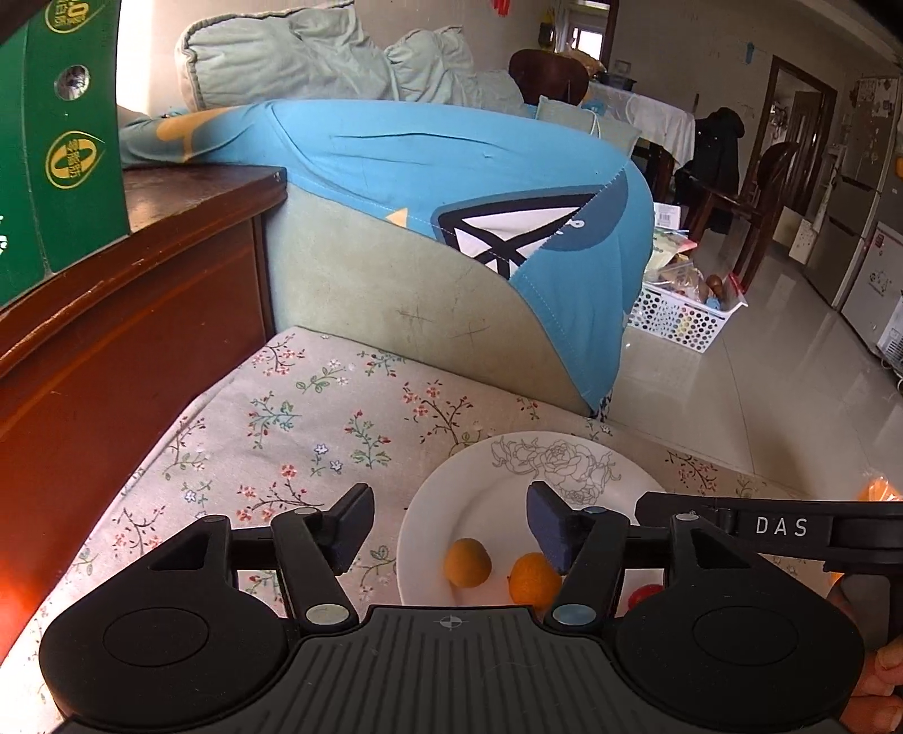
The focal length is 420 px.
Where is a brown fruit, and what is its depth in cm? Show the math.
Pixel: (468, 564)
Endpoints: (443, 563), (491, 563)
Apparent size = 491 - 443 = 48 px
Physical size: about 2.7 cm
Depth = focal length * physical size / apparent size = 420 * 2.7 / 48 = 23.6 cm
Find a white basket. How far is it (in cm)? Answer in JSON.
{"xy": [666, 314], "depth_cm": 109.3}
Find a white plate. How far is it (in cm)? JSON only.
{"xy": [474, 495], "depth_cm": 27.5}
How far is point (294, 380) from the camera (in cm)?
34.1
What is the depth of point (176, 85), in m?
0.356
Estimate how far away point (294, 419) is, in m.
0.312
